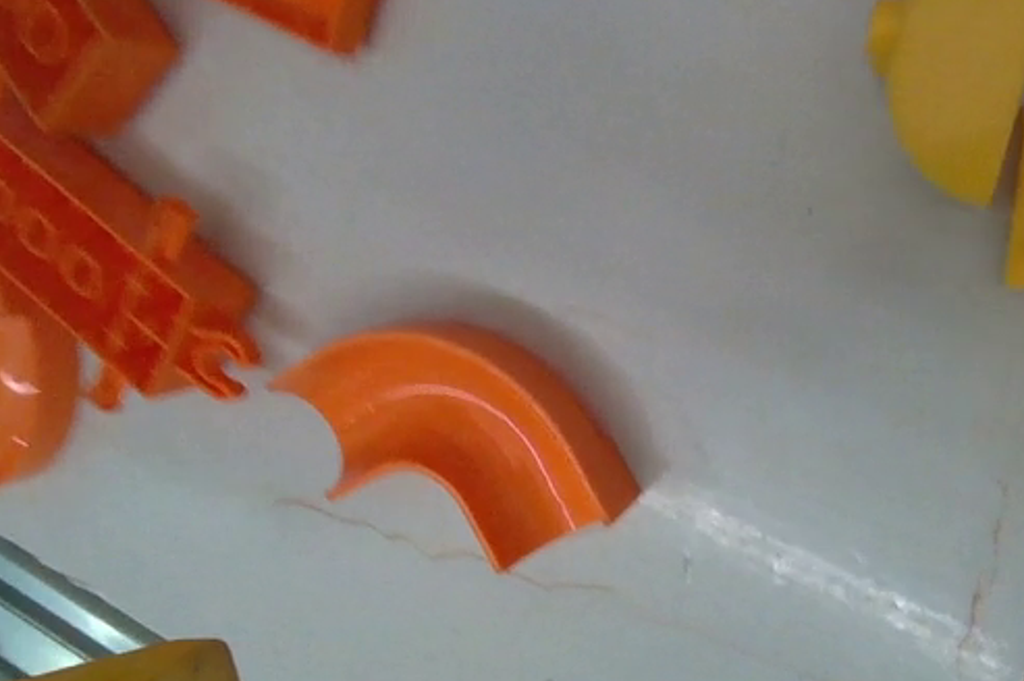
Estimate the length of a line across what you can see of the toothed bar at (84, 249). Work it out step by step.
Real size ≈ 3.9 cm
Opposite edges: (27, 295), (151, 197)
Size in pixels = sqrt((151 - 27)^2 + (295 - 197)^2) = 158 px
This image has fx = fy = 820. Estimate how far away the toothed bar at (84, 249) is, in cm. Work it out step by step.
Distance = focal length * real size / size in pixels = 820 * 3.9 / 158 = 20.2 cm
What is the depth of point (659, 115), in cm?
16.5
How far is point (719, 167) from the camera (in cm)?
16.3
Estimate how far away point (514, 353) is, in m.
0.18
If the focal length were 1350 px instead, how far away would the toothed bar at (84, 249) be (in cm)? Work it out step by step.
Distance = focal length * real size / size in pixels = 1350 * 3.9 / 158 = 33.3 cm
